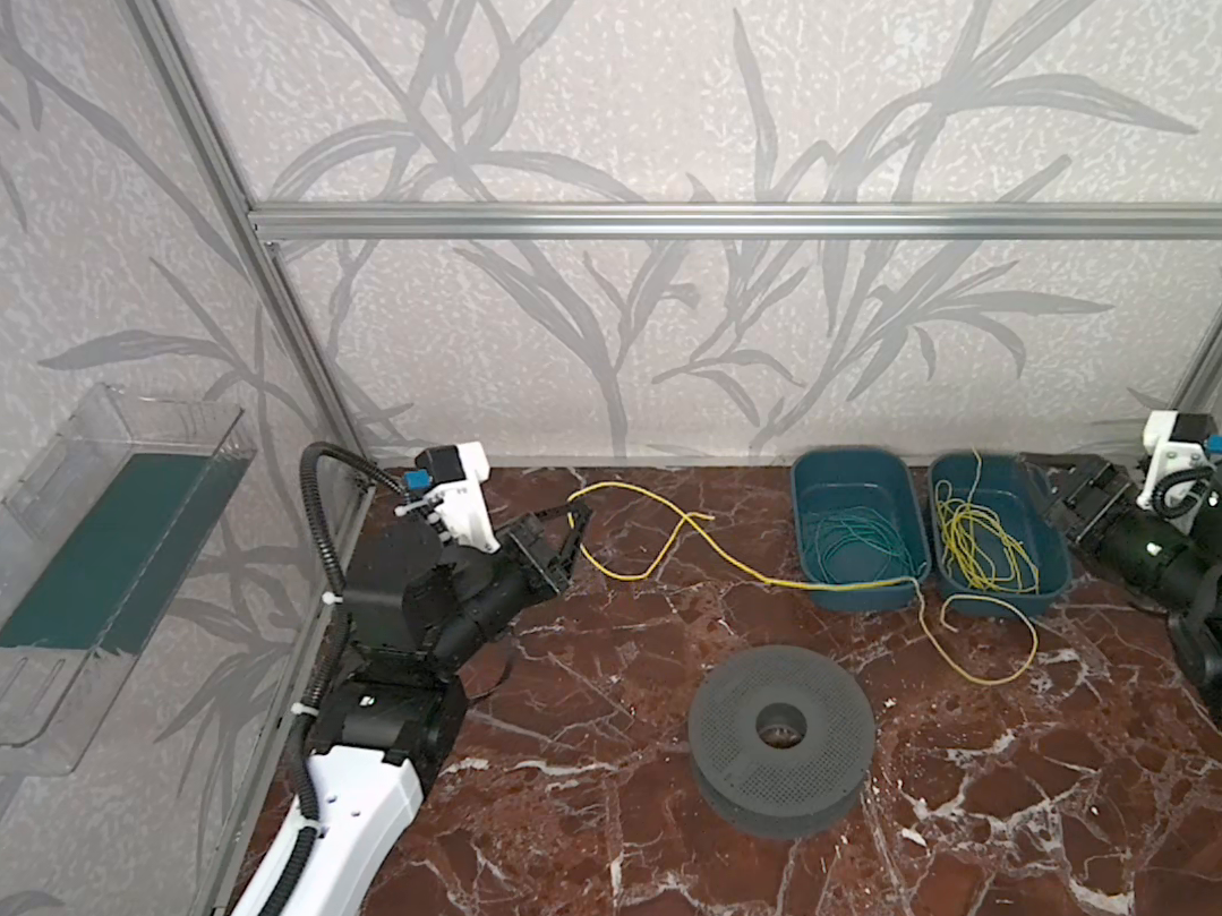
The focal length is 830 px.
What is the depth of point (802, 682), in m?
0.928
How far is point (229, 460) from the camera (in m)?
0.758
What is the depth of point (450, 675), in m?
0.582
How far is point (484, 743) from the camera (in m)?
0.960
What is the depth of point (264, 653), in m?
1.037
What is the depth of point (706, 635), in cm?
104.9
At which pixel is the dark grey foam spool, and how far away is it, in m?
(796, 758), 0.873 m
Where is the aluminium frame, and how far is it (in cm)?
(335, 400), 115.7 cm
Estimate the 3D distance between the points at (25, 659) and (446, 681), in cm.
35.1
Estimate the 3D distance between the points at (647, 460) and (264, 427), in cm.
51.3
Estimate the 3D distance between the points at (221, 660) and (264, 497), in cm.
21.2
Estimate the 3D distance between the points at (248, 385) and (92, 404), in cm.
24.2
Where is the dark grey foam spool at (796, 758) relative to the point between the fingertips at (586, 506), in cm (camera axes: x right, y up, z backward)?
19.7, -25.8, -14.4
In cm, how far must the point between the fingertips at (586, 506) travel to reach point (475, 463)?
10.7
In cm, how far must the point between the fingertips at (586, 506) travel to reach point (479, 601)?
14.4
